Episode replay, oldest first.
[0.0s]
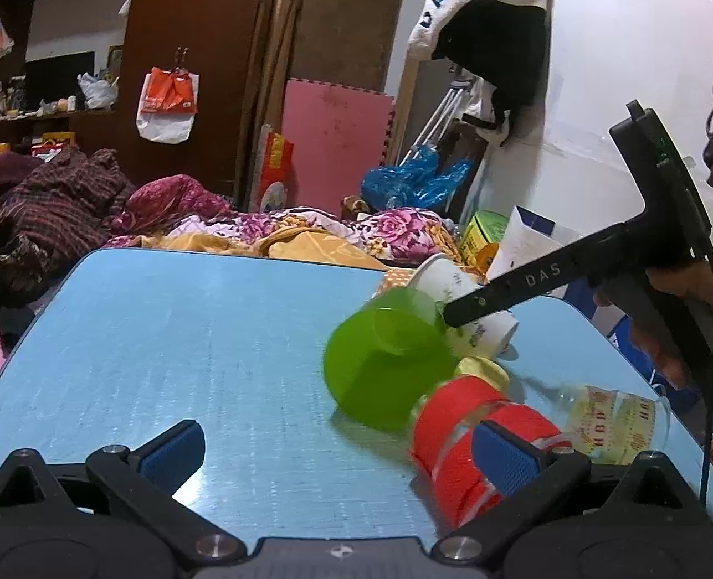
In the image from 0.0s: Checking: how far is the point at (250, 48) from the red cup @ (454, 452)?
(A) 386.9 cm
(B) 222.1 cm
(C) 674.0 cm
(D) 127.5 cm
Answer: (B)
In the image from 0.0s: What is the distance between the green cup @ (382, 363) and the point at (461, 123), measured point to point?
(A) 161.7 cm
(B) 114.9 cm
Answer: (A)
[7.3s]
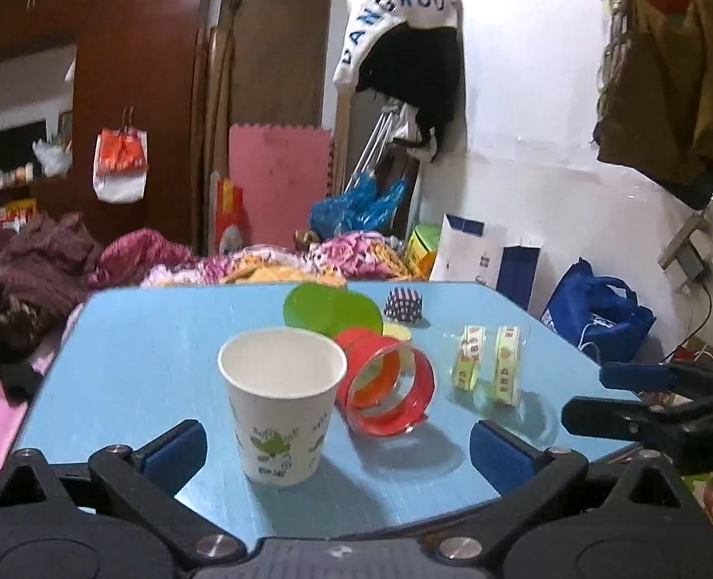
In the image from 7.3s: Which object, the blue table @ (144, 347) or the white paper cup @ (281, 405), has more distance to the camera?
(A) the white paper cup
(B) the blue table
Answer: (B)
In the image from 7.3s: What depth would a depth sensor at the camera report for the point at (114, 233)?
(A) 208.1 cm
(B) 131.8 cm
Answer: (A)
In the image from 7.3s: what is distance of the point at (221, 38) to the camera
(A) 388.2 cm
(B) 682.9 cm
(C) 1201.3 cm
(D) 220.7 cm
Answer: (D)
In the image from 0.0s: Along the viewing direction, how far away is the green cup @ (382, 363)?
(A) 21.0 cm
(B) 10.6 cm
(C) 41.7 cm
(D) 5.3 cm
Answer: (A)
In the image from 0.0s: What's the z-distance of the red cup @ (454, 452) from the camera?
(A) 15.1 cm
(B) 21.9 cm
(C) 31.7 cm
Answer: (A)
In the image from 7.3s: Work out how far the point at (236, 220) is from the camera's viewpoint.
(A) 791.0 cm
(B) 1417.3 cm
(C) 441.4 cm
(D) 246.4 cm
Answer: (D)
